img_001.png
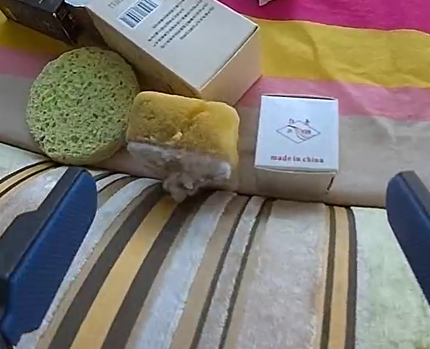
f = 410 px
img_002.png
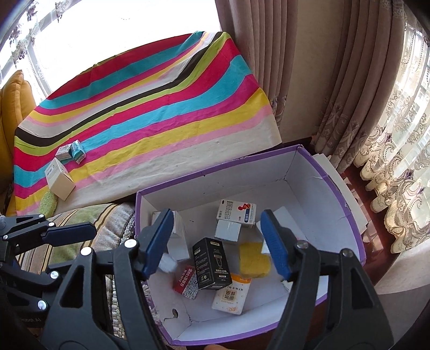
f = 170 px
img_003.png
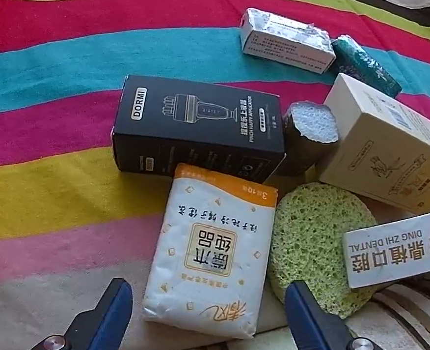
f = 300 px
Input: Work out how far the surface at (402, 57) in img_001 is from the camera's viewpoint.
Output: 24.1 cm
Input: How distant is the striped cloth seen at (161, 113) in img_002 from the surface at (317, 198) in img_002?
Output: 38.7 cm
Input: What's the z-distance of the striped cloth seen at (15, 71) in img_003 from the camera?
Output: 17.5 cm
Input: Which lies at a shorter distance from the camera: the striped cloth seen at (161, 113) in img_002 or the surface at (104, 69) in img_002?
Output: the striped cloth seen at (161, 113) in img_002
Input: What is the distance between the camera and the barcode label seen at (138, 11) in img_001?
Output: 21.2 cm
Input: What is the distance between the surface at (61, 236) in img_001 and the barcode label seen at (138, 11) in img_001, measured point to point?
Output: 15.5 cm
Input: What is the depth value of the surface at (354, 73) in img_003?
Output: 22.2 cm
